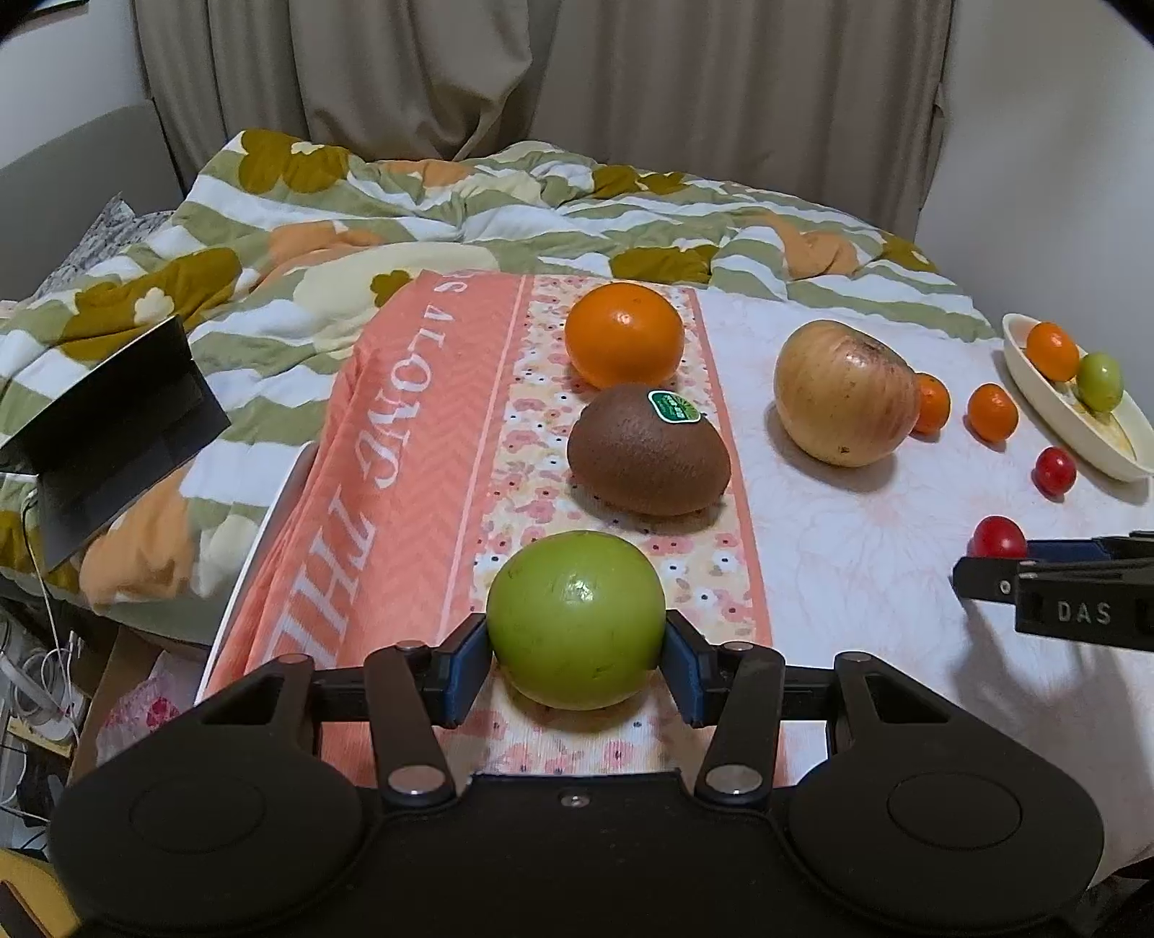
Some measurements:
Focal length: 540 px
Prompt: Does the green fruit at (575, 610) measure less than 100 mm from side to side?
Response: Yes

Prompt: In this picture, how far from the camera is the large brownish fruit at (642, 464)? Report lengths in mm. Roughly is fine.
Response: 193 mm

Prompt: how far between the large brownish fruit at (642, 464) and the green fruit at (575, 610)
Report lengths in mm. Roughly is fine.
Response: 80 mm

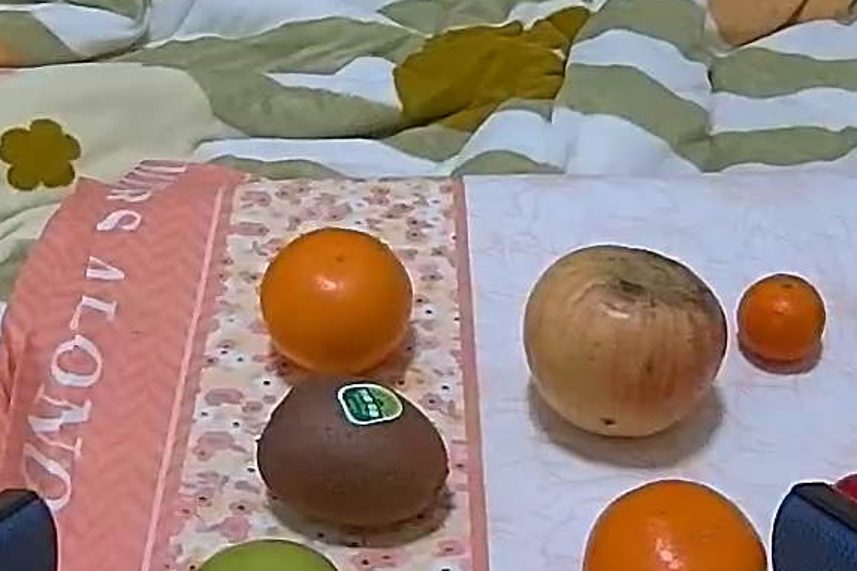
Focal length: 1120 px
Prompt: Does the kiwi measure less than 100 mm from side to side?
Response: Yes

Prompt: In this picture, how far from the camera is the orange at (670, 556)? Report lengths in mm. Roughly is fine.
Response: 317 mm

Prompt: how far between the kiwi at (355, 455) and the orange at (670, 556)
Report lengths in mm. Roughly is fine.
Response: 107 mm

